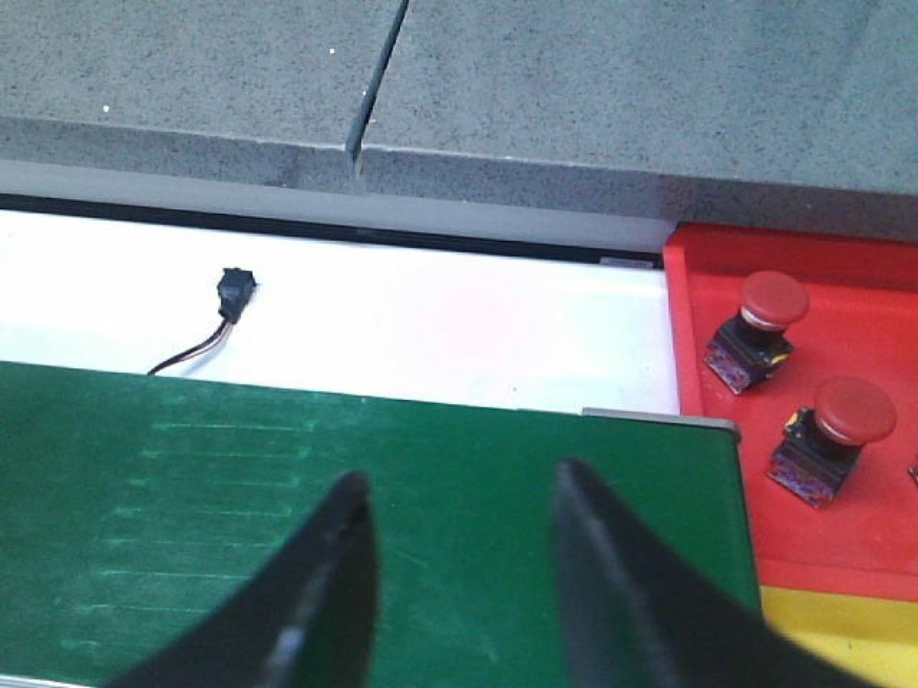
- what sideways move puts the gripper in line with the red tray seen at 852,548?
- Right by 0.211 m.
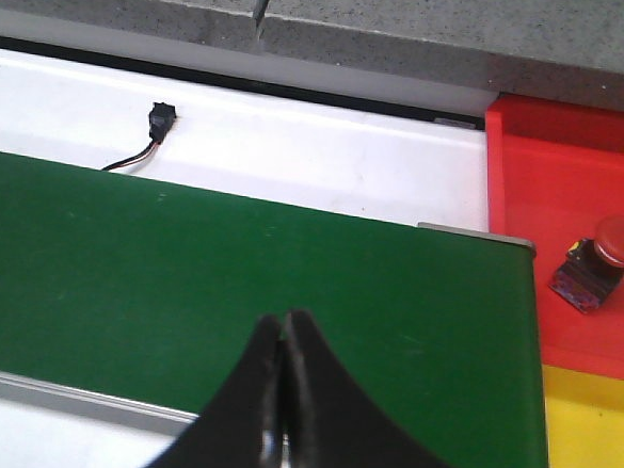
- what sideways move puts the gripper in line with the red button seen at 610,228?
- Right by 0.216 m.
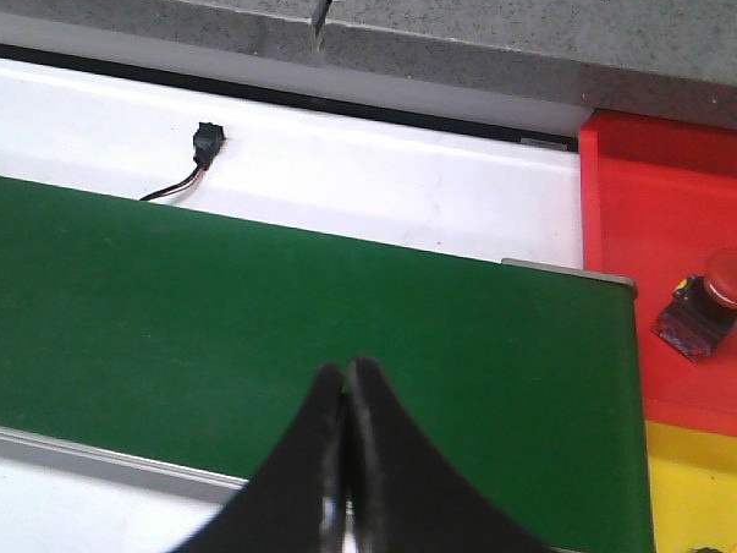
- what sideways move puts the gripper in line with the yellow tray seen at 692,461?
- Right by 0.202 m.
